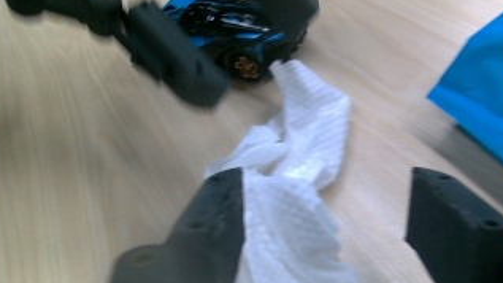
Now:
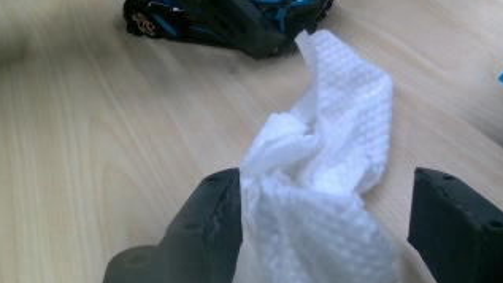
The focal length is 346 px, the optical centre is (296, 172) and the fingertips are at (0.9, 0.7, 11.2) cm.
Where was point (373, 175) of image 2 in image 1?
[329, 174]
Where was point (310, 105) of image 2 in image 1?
[281, 120]
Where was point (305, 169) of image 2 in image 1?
[275, 169]
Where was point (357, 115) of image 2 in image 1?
[317, 127]
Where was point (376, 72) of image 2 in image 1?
[337, 93]
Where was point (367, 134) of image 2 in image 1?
[325, 142]
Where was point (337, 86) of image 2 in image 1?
[304, 105]
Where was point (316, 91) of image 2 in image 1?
[286, 109]
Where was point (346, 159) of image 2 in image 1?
[307, 162]
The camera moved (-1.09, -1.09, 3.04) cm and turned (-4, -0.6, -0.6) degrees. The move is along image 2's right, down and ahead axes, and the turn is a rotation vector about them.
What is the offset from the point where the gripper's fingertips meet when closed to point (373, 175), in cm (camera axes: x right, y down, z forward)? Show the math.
In image 1: (329, 174)
Lens distortion: small
With the camera's turn undone = (329, 174) rotated by (4, 0.6, 0.6) degrees = (333, 150)
Shift in x = 333 − 373 = -40 px
Pixels from centre = 333 − 296 = 37 px
Depth = (focal length × move right − pixels from centre × move ahead) ÷ shift = (346 × (-1.09) − 37 × 3.04) ÷ (-40) = (-377.14 − 112.48) ÷ (-40) = -489.62 ÷ (-40) = 12.2 cm
Right of the camera = (x − centre x) × depth ÷ focal length = (373 − 296) × 12.2 ÷ 346 = 2.7 cm
Down from the camera = (y − centre y) × depth ÷ focal length = (175 − 172) × 12.2 ÷ 346 = 0.1 cm
Offset = (right, down, depth) − fingertips = (2.7, 0.1, 12.2) − (0.9, 0.7, 11.2) = (1.8, -0.6, 1.0) cm
Would closing now pinch that exact spot? maybe
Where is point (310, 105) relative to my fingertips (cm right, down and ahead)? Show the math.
In image 1: (281, 120)
Lens distortion: small
With the camera's turn undone = (281, 120) rotated by (4, 0.6, 0.6) degrees = (285, 95)
Shift in x = 285 − 310 = -25 px
Pixels from centre = 285 − 296 = -11 px
Depth = (focal length × move right − pixels from centre × move ahead) ÷ shift = (346 × (-1.09) − (-11) × 3.04) ÷ (-25) = (-377.14 − (-33.44)) ÷ (-25) = -343.7 ÷ (-25) = 13.7 cm
Right of the camera = (x − centre x) × depth ÷ focal length = (310 − 296) × 13.7 ÷ 346 = 0.6 cm
Down from the camera = (y − centre y) × depth ÷ focal length = (105 − 172) × 13.7 ÷ 346 = -2.7 cm
Offset = (right, down, depth) − fingertips = (0.6, -2.7, 13.7) − (0.9, 0.7, 11.2) = (-0.3, -3.4, 2.5) cm
Would closing now pinch that exact spot? no
